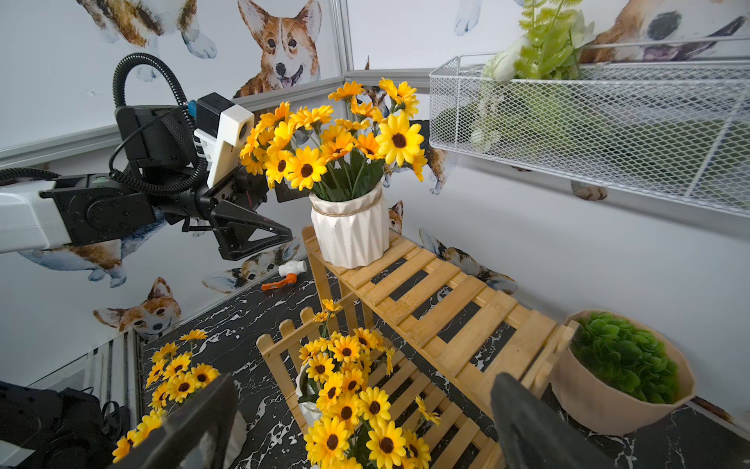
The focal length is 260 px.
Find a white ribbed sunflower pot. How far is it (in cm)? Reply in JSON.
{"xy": [350, 223], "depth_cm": 27.8}
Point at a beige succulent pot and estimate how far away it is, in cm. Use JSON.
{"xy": [608, 411], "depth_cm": 34.8}
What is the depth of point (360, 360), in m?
0.377
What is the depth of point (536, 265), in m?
0.544
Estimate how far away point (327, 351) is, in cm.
36.1
